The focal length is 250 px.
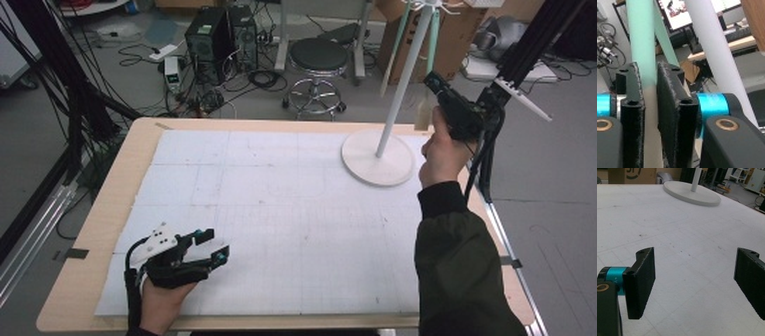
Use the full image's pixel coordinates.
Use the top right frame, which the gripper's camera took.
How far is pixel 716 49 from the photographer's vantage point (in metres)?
0.200

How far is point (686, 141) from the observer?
81mm

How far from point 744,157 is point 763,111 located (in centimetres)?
113.2

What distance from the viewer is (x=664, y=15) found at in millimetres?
1755

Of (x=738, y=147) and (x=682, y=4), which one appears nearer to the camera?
(x=738, y=147)

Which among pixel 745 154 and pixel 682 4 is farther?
pixel 682 4

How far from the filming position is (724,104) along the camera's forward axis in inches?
3.45

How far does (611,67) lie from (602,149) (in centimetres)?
354.5

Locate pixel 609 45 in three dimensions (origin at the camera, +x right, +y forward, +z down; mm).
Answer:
(-919, 3152, -504)

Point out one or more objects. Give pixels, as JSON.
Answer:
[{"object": "mint-and-cream spoon", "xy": [643, 81]}]

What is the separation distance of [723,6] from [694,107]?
1644 millimetres

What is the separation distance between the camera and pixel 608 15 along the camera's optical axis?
3.251m

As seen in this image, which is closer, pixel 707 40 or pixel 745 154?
pixel 745 154

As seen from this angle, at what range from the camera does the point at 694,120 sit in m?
0.080

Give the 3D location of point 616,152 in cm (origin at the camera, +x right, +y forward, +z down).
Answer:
(-1.5, 5.6, 1.6)

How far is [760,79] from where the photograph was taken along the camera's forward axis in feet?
8.031

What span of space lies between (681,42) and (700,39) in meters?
2.830

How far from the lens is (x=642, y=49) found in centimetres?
10.9
